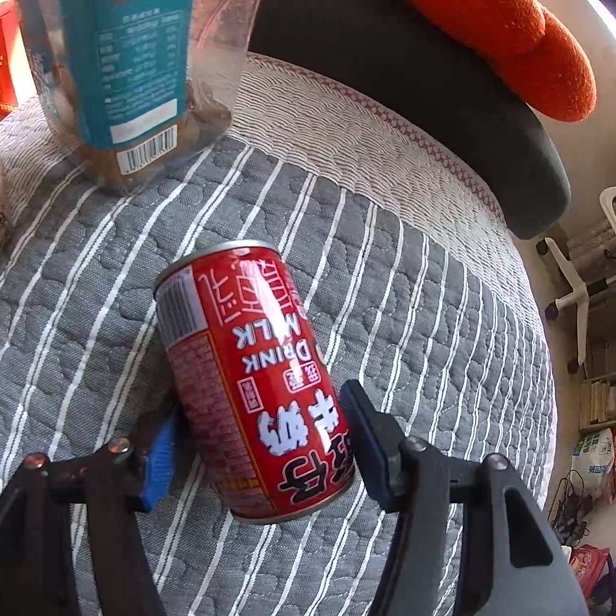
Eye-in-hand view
Could you tell me the width of the red milk-drink can seen at 252,381, in centimeters?
about 4.8 centimeters
Of the white label seen at 126,161 and the red milk-drink can seen at 252,381, which lies nearer to the camera?
the red milk-drink can
How far does the camera sit from the grey striped quilt seen at 45,356, in centimeters?
about 10.8 centimeters
